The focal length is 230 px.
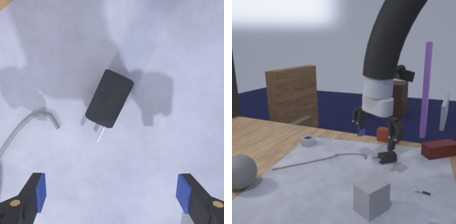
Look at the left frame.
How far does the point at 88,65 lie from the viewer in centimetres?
18.8

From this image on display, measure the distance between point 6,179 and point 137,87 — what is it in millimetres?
152

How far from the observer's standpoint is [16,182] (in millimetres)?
215

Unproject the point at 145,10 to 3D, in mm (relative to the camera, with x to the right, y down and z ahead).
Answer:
(26, -79, 178)

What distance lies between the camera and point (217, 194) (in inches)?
8.55

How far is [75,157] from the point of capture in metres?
0.208

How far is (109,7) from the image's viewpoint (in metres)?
0.177

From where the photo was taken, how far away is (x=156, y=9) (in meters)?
0.178

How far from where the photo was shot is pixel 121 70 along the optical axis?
18.9 centimetres

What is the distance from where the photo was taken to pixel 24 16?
17.8 cm

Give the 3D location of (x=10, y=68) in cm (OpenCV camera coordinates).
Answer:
(-8.6, -3.7, 18.8)

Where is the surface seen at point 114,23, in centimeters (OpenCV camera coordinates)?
(0.2, -7.0, 18.0)

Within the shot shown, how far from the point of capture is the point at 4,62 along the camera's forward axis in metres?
0.187
